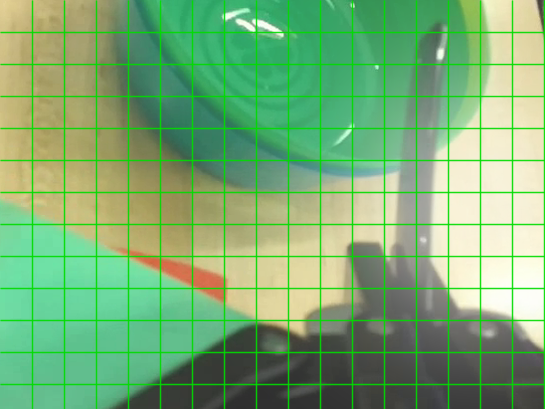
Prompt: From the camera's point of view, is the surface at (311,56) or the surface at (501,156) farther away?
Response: the surface at (501,156)

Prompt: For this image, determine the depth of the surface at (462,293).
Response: 27.7 cm

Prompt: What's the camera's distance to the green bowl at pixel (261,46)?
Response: 25.7 cm

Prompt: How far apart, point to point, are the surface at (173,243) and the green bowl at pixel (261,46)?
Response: 7.7 cm

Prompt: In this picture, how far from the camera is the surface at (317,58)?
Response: 26.5 cm

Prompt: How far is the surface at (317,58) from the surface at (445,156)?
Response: 7.1 cm

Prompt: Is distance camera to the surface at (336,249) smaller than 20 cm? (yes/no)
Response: no

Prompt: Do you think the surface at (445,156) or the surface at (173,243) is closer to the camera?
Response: the surface at (173,243)

